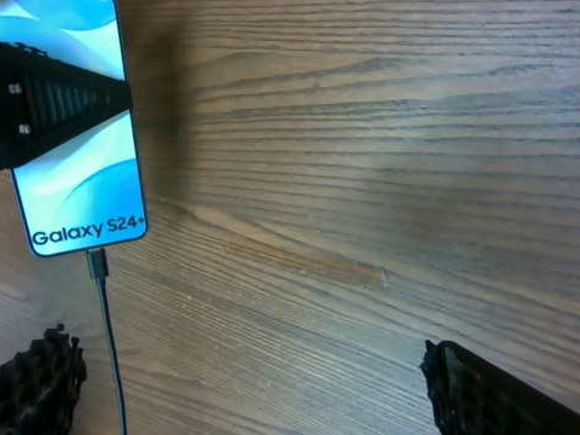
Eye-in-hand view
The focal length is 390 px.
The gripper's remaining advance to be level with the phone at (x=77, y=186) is 16 centimeters.
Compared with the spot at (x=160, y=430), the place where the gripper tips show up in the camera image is higher.
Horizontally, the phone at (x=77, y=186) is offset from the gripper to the left.
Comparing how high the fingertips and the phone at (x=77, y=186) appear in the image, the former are lower.
